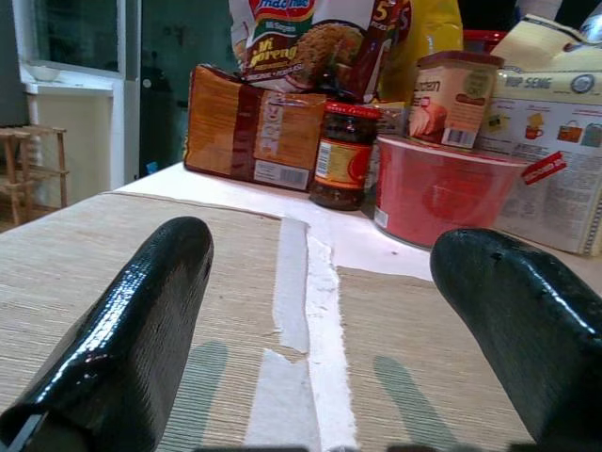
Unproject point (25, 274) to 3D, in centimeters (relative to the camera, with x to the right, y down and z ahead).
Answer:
(-13.9, 2.7, 19.4)

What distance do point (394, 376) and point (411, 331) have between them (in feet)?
0.133

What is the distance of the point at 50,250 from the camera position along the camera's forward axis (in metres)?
0.223

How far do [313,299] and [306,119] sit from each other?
0.272 m

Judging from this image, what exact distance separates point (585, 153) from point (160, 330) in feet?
1.357

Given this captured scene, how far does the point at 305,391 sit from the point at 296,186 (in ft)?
1.102

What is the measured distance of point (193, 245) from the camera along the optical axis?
0.087m

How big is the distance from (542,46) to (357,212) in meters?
0.260

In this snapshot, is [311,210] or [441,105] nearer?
[441,105]

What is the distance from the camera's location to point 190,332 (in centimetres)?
9.0

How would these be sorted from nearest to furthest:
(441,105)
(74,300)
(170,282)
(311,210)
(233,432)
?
(170,282) → (233,432) → (74,300) → (441,105) → (311,210)

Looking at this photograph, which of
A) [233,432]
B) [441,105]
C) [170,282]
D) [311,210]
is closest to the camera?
[170,282]

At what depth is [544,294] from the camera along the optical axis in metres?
0.068

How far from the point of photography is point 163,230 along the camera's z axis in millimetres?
87

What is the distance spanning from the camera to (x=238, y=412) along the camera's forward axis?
0.133 meters

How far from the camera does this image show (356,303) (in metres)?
0.220

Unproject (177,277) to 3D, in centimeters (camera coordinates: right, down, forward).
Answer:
(-2.4, 1.1, 7.5)

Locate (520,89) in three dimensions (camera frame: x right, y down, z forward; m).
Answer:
(0.225, -0.134, 0.388)

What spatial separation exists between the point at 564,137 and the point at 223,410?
391mm

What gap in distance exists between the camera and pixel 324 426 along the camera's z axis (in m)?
0.133

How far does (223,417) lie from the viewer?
130 mm

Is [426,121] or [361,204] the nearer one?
[426,121]

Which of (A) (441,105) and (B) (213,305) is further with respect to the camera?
(A) (441,105)
